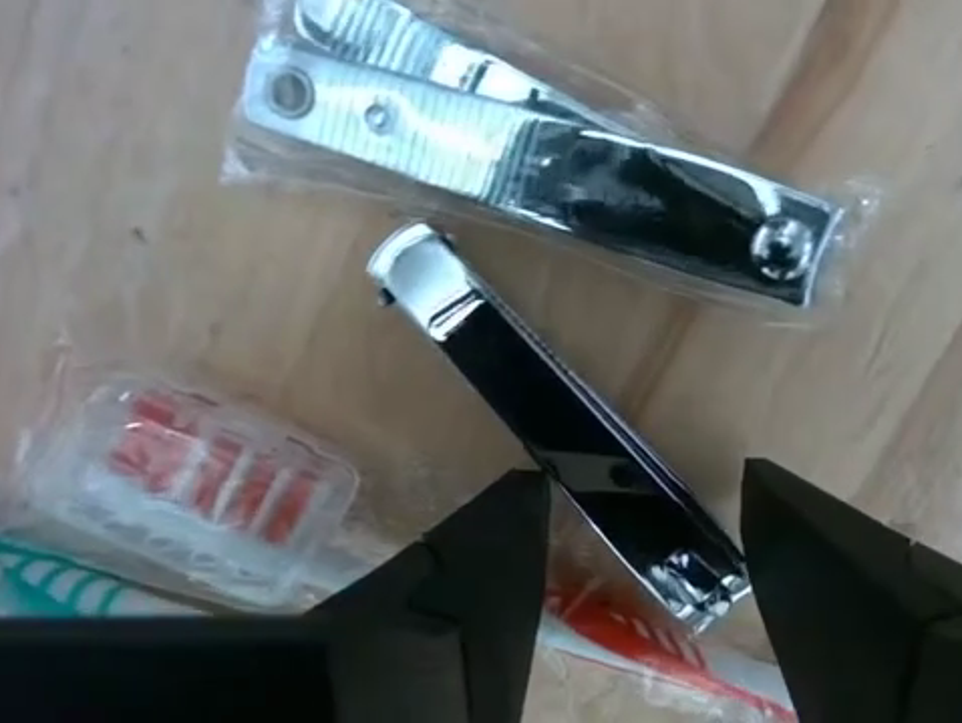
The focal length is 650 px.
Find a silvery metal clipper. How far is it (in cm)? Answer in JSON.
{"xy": [373, 89], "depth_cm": 8.0}
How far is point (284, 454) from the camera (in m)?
0.092
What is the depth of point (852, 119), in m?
0.086
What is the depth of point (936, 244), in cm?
9.2
